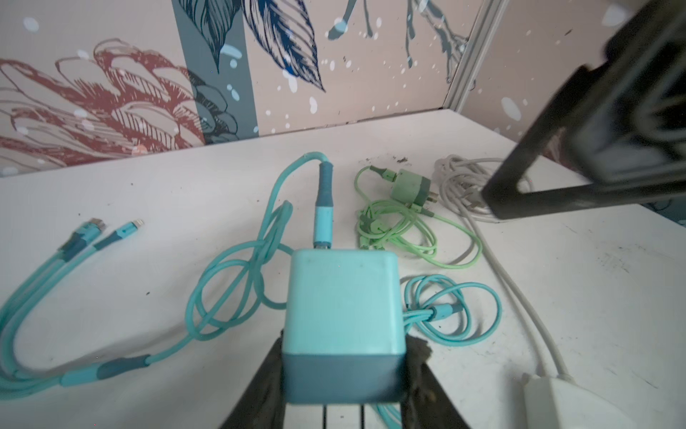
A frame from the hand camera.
- How much is the width of the teal charger at pixel column 344, row 334?
Options: 22mm | 39mm | 67mm | 117mm
- 39mm
